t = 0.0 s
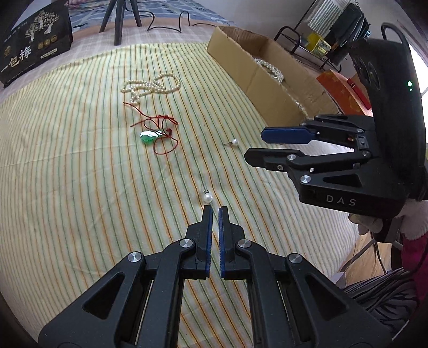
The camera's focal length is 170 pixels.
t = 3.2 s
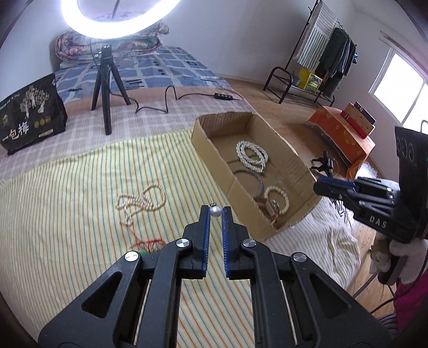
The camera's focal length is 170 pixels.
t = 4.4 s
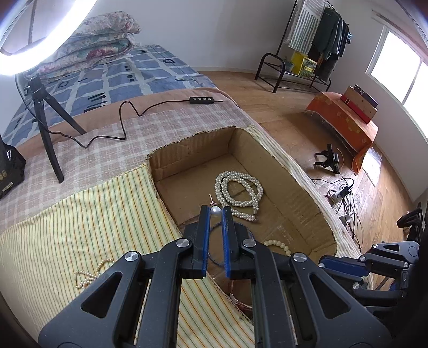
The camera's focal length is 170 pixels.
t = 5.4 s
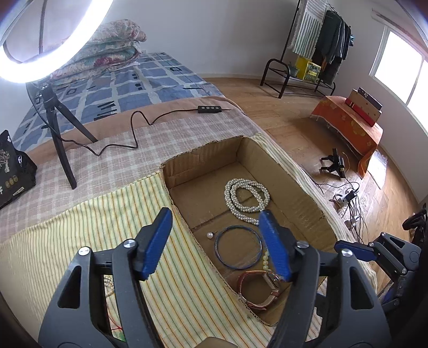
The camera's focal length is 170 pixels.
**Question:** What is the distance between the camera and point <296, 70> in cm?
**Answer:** 146.3 cm

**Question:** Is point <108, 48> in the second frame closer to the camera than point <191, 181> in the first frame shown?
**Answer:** No

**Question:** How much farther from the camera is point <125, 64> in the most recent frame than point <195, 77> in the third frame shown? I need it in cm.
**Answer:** 13.6 cm

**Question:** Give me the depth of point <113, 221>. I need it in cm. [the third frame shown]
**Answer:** 19.4 cm

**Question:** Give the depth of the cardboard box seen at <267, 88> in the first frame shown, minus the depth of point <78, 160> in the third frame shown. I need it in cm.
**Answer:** -4.1 cm

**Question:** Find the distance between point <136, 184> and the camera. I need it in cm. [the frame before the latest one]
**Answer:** 24.0 cm

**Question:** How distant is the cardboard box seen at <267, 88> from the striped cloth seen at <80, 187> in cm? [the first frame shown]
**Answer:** 24.9 cm

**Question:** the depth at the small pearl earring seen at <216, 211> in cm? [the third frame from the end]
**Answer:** 14.4 cm

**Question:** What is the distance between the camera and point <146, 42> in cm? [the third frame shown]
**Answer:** 101.0 cm

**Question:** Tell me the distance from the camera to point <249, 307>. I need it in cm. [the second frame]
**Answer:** 17.2 cm

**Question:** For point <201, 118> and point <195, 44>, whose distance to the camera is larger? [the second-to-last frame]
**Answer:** Point <195, 44>

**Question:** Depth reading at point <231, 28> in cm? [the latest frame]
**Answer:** 120.4 cm

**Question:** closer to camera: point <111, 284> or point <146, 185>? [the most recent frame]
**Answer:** Point <111, 284>

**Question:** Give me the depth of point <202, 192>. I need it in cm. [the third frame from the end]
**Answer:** 28.1 cm

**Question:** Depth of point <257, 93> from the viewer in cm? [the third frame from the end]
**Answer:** 168.0 cm

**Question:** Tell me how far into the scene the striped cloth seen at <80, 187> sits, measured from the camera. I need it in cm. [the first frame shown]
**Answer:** 11.5 cm

